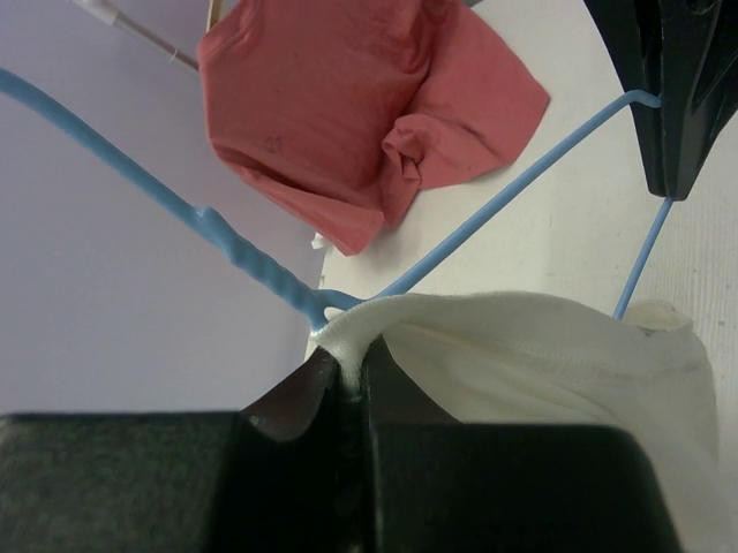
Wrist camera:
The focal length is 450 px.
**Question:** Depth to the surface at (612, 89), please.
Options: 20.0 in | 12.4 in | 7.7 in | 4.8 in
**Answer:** 20.0 in

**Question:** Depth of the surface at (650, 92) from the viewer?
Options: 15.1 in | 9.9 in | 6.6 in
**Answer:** 6.6 in

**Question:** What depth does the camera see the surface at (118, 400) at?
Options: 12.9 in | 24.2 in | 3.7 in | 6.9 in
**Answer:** 24.2 in

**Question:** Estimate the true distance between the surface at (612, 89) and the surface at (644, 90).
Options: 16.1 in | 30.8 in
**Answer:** 16.1 in

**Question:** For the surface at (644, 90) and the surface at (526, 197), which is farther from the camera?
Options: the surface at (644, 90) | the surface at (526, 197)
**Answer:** the surface at (526, 197)

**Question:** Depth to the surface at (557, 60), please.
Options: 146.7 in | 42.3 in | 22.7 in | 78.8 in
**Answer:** 22.7 in

